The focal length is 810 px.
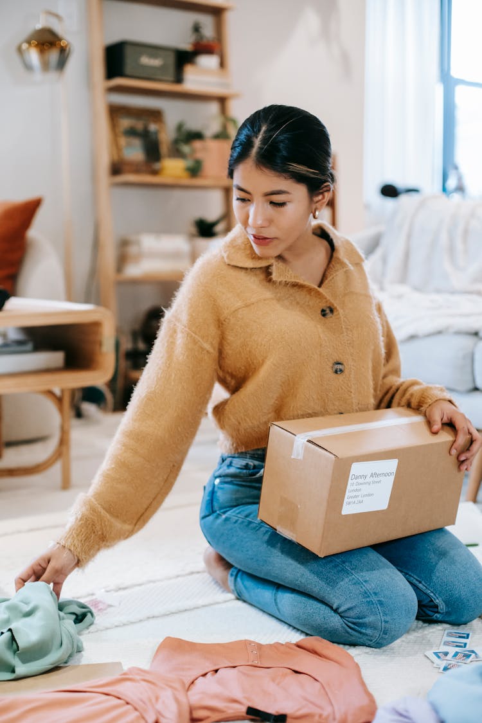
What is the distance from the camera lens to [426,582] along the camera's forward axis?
1.37m

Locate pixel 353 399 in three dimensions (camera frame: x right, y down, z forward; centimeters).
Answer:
(20, 7, 143)

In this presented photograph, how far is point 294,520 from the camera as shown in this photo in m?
1.28

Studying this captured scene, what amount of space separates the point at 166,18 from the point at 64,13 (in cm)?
47

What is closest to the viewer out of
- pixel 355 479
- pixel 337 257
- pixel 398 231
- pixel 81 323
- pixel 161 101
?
pixel 355 479

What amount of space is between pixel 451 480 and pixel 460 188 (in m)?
2.73

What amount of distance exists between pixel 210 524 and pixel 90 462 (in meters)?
1.14

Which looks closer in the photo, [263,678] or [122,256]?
[263,678]

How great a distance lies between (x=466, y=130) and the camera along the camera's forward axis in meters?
4.52

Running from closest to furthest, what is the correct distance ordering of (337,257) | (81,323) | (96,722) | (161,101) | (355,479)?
(96,722)
(355,479)
(337,257)
(81,323)
(161,101)

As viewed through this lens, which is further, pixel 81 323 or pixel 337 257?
pixel 81 323

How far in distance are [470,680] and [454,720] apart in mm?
75

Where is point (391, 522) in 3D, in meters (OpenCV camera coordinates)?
(0.24, 0.26, 1.32)

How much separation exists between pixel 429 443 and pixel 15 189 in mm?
2377

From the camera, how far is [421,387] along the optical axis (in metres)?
1.49

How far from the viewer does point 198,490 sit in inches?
87.7

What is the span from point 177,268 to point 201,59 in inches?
34.6

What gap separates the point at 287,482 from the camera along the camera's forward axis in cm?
128

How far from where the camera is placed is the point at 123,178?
10.4 feet

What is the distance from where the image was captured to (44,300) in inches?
101

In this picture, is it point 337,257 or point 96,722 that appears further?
point 337,257

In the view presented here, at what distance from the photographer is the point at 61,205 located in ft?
10.8

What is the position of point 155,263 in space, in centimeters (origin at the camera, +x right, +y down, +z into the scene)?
(-35, -40, 329)
